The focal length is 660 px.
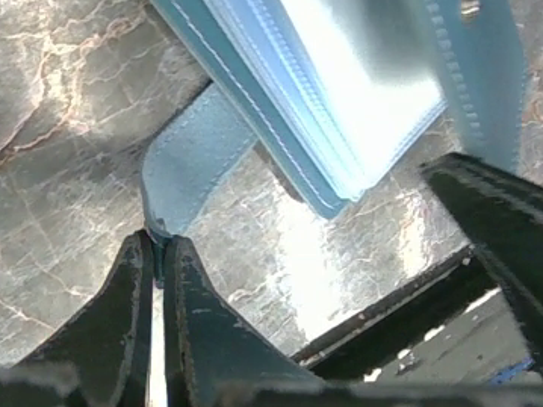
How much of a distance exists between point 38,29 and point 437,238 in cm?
17.4

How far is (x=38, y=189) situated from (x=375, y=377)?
0.563ft

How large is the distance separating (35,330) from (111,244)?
3.0cm

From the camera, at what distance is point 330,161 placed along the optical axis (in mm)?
182

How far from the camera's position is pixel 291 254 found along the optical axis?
212mm

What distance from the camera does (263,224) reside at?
199 mm

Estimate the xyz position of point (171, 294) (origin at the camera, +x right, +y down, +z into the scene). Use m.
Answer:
(-0.017, 0.015, 0.109)

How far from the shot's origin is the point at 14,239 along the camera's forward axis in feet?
0.492

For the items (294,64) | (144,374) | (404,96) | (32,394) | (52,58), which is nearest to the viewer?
(32,394)

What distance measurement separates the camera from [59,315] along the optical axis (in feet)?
0.550

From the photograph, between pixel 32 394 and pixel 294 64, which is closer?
pixel 32 394

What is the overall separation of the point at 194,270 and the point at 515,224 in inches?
2.62

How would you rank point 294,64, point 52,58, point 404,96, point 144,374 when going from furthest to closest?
point 404,96 > point 294,64 > point 52,58 > point 144,374

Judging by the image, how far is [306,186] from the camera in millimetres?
186

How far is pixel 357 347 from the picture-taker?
266 millimetres

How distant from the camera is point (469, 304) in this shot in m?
0.293

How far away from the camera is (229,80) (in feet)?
0.518

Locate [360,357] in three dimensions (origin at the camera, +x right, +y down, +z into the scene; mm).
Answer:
(33, 60, 267)

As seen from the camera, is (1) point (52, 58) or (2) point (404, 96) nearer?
(1) point (52, 58)

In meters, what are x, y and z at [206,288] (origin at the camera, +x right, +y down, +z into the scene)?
(-0.012, 0.014, 0.113)

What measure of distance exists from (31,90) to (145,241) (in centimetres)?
4.2

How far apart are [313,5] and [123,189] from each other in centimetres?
6.4

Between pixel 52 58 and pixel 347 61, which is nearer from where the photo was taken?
pixel 52 58
